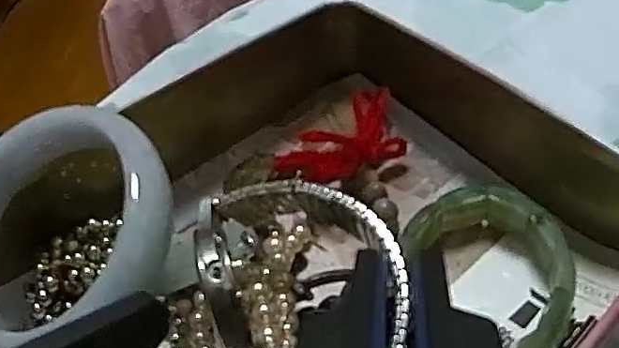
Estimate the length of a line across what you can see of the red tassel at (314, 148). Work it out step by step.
Real span ~ 4.4 cm
Edge pixels: (272, 165), (385, 122)
Span in pixels = sqrt((385 - 272)**2 + (165 - 122)**2) = 121 px
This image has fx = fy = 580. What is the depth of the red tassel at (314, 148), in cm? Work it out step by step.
Depth = focal length * real span / span in pixels = 580 * 4.4 / 121 = 21.1 cm
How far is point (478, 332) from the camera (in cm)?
9.4
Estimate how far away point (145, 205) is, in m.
0.123
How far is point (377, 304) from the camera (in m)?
0.099
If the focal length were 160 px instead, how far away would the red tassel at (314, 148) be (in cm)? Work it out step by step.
Depth = focal length * real span / span in pixels = 160 * 4.4 / 121 = 5.8 cm
